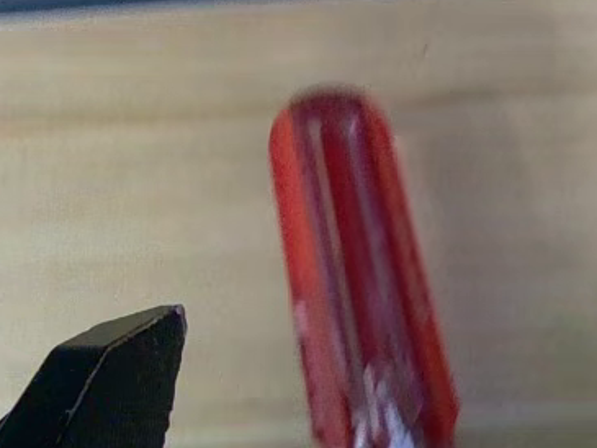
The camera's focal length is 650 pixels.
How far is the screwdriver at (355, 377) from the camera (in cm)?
11.4
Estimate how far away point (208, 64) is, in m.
0.163
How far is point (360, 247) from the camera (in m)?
0.117
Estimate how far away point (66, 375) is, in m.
0.072
